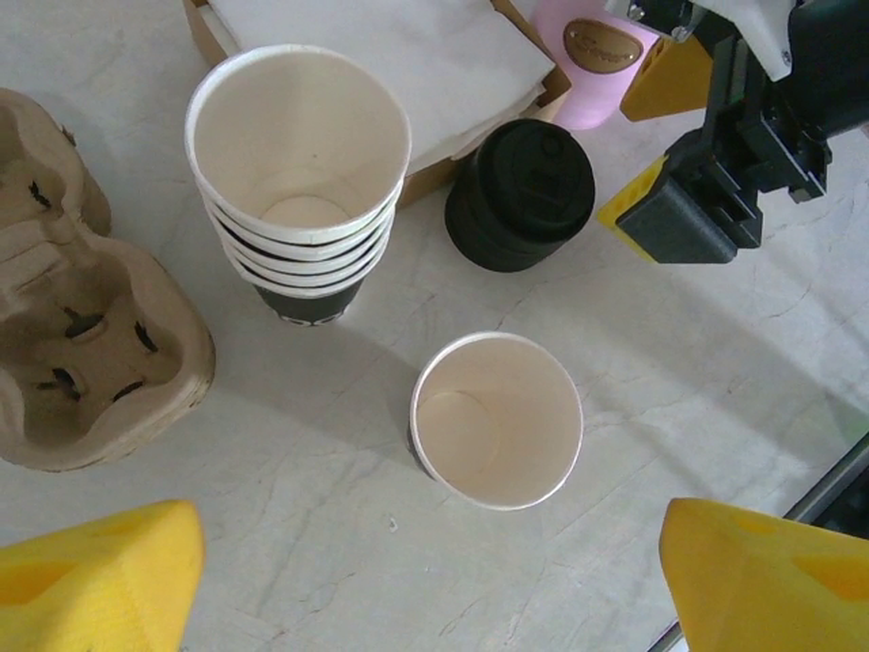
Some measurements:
<question>Does a leftward nudge carry the moulded cardboard carrier at (x=82, y=340) away from the centre or toward the centre of the image?</question>
<answer>away from the centre</answer>
<question>Suppose someone pokes the moulded cardboard carrier at (x=82, y=340) so it slides right in the picture; does it go toward the centre or away from the centre of the frame?</question>
<answer>toward the centre</answer>
